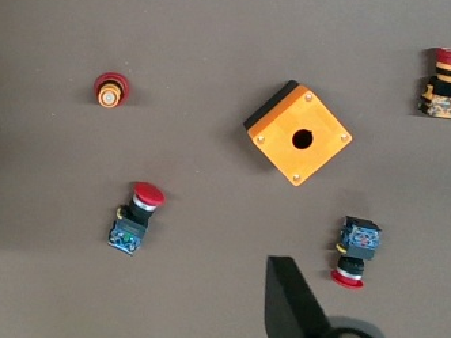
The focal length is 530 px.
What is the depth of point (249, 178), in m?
0.61
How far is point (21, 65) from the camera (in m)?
0.58
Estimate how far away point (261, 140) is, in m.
0.54
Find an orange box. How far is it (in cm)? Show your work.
Location: (294, 129)
Opposite edges: (267, 158), (325, 106)
Size in pixels = √((325 - 267)² + (158 - 106)²) = 78 px
True size ≈ 7.8 cm
Distance from the camera = focal length × true size / size in pixels = 530 × 7.8 / 78 = 53.0 cm
